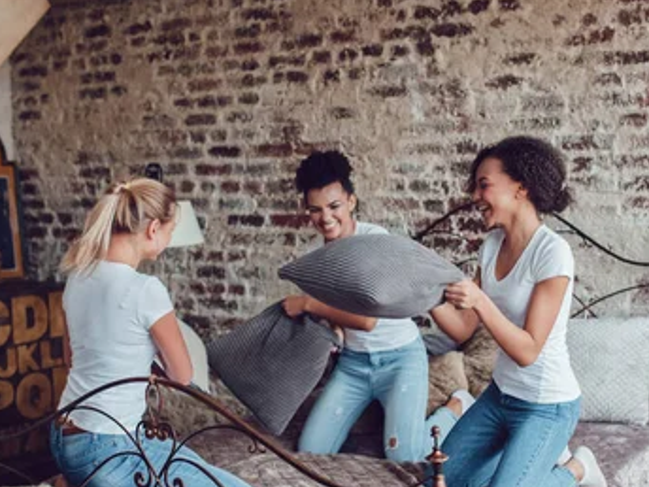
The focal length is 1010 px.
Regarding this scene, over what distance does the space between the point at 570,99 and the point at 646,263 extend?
2.91ft

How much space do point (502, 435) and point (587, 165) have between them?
5.61ft

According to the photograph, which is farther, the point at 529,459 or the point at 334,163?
the point at 334,163

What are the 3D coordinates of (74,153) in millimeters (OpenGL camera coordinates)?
(-1663, 593, -6867)

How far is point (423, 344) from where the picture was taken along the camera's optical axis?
475 centimetres

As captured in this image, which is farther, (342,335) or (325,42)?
(325,42)

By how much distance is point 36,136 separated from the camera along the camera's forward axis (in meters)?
7.02

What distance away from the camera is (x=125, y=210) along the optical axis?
3.50 meters

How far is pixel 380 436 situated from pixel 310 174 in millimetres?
1253

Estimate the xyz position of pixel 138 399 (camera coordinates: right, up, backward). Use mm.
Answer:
(-648, -544, -3544)

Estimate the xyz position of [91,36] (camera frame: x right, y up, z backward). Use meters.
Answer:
(-1.51, 1.34, -6.73)

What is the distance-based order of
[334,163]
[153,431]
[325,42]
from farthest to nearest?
[325,42] → [334,163] → [153,431]

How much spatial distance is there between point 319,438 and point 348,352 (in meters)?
0.42

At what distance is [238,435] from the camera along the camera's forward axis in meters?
4.73

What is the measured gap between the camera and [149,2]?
21.2 feet

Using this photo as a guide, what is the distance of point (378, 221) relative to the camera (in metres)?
5.63

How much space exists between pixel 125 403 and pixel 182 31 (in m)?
3.38

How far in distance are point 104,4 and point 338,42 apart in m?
1.81

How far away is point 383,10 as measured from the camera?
18.2 feet

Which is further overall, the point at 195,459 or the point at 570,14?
the point at 570,14

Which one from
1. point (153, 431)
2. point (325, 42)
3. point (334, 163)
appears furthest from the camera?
point (325, 42)

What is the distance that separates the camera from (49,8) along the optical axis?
267 inches

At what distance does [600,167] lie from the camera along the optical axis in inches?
193
